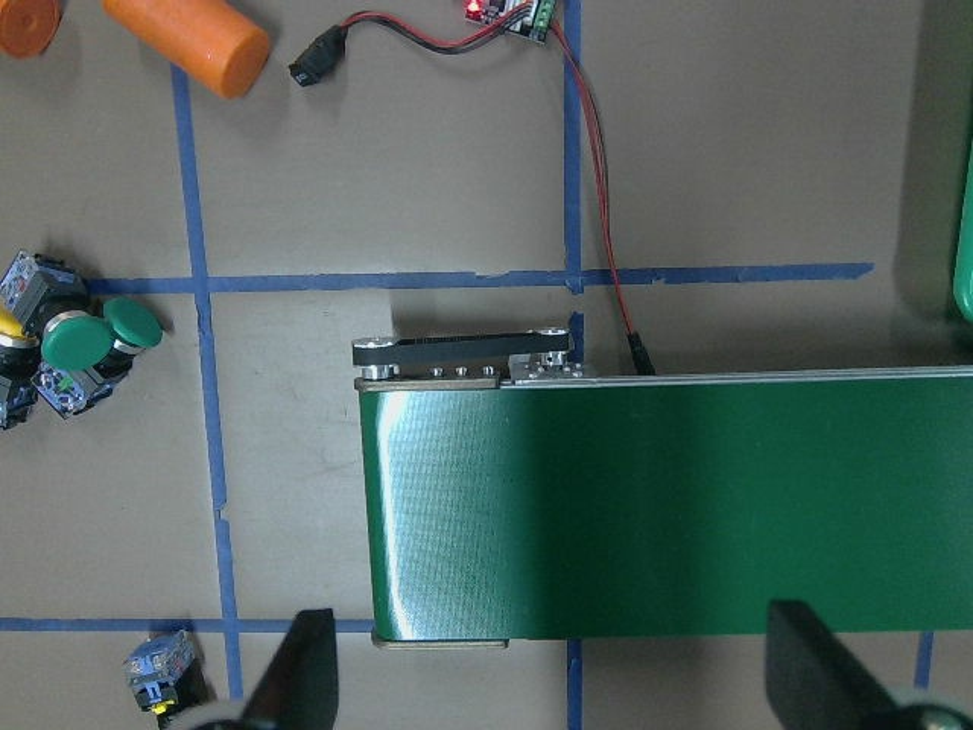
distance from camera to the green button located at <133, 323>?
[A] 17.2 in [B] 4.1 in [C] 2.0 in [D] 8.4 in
[A] 17.2 in
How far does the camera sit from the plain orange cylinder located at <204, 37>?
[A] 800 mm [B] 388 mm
[B] 388 mm
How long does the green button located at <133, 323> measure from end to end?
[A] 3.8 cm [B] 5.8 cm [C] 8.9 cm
[A] 3.8 cm
